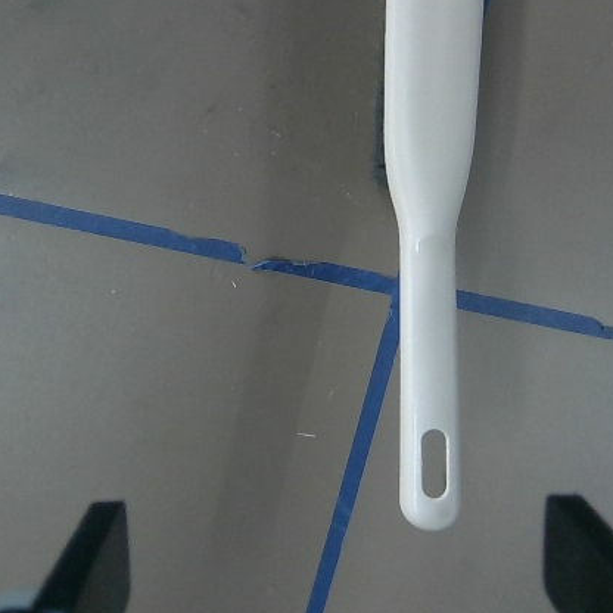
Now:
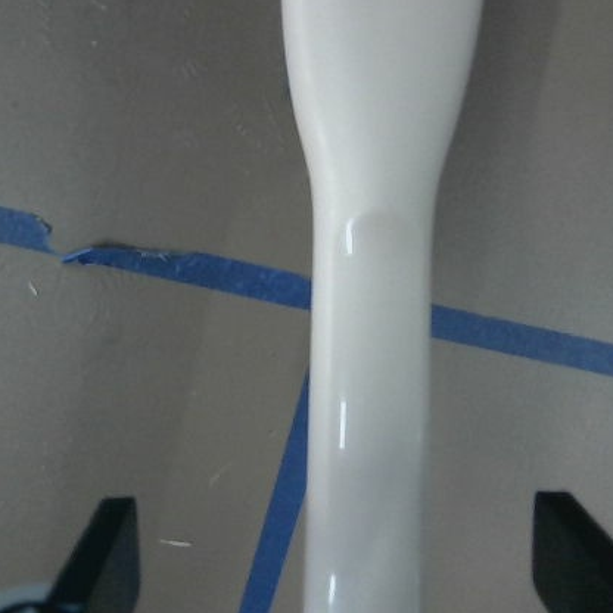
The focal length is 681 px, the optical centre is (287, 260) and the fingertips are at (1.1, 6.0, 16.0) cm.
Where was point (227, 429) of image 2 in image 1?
[338, 364]
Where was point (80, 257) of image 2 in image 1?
[261, 266]
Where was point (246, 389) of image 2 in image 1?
[349, 341]
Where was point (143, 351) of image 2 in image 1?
[292, 319]
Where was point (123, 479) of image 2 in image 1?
[278, 395]
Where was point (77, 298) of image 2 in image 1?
[257, 289]
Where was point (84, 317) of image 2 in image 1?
[260, 300]
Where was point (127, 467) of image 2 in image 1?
[281, 389]
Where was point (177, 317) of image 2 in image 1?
[311, 299]
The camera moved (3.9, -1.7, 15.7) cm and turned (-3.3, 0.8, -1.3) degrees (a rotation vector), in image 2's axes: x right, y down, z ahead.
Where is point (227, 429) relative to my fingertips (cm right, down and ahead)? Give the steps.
Match in image 1: (338, 364)
Lens distortion: small
Corrected for the turn = (338, 364) rotated by (3.3, -0.8, 1.3) degrees = (326, 325)
Disparity in y = 325 - 429 = -104 px
Pixels from centre = 325 - 260 = 65 px
Depth = (focal length * move down - pixels from centre * move ahead) / disparity = (681 * (-1.7) - 65 * 15.7) / (-104) = (-1157.7 - 1020.5) / (-104) = -2178.2 / (-104) = 20.9 cm
Right of the camera = (x - centre x) * depth / focal length = (227 - 287) * 20.9 / 681 = -1.8 cm
Down from the camera = (y - centre y) * depth / focal length = (429 - 260) * 20.9 / 681 = 5.2 cm
Offset = (right, down, depth) - fingertips = (-1.8, 5.2, 20.9) - (1.1, 6.0, 16.0) = (-2.9, -0.8, 4.9) cm
Between the fingers? no
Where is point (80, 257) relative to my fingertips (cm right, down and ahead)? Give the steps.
Match in image 1: (261, 266)
Lens distortion: small
Corrected for the turn = (261, 266) rotated by (3.3, -0.8, 1.3) degrees = (252, 226)
Disparity in x = 252 - 80 = 172 px
Pixels from centre = 252 - 287 = -35 px
Depth = (focal length * move right - pixels from centre * move ahead) / disparity = (681 * 3.9 - (-35) * 15.7) / 172 = (2655.9 - (-549.5)) / 172 = 3205.4 / 172 = 18.6 cm
Right of the camera = (x - centre x) * depth / focal length = (80 - 287) * 18.6 / 681 = -5.7 cm
Down from the camera = (y - centre y) * depth / focal length = (257 - 260) * 18.6 / 681 = -0.1 cm
Offset = (right, down, depth) - fingertips = (-5.7, -0.1, 18.6) - (1.1, 6.0, 16.0) = (-6.8, -6.1, 2.6) cm
Between the fingers? no
